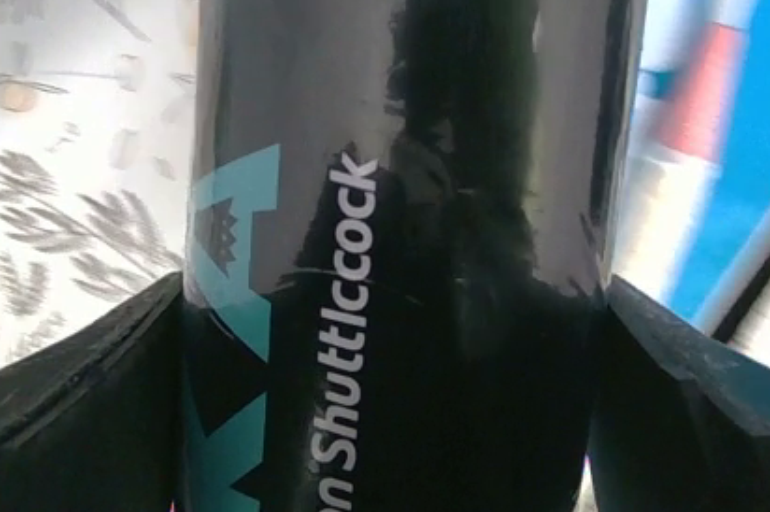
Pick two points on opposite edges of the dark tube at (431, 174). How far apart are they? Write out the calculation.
Physical size: about 5.7 cm
Endpoints: (196, 163), (616, 184)
Apparent size = sqrt((616 - 196)^2 + (184 - 163)^2) = 421 px
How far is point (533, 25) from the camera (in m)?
0.097
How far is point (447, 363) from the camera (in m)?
0.098
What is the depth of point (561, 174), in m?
0.101
